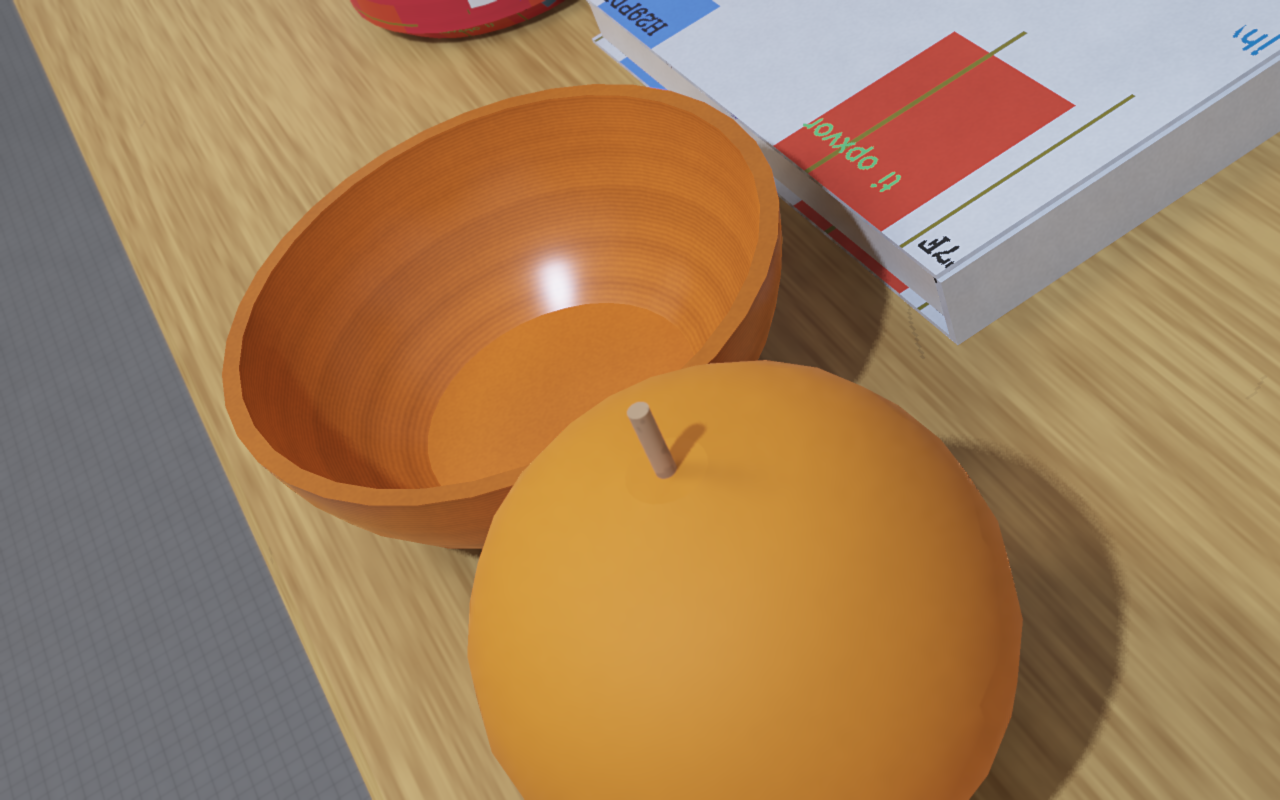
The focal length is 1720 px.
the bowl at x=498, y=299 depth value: 31.2 cm.
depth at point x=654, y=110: 29.1 cm.
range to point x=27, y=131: 239.1 cm.
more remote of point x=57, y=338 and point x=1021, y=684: Point x=57, y=338.
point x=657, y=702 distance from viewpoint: 18.2 cm.
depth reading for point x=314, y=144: 38.3 cm.
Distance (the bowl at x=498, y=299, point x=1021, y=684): 12.5 cm.
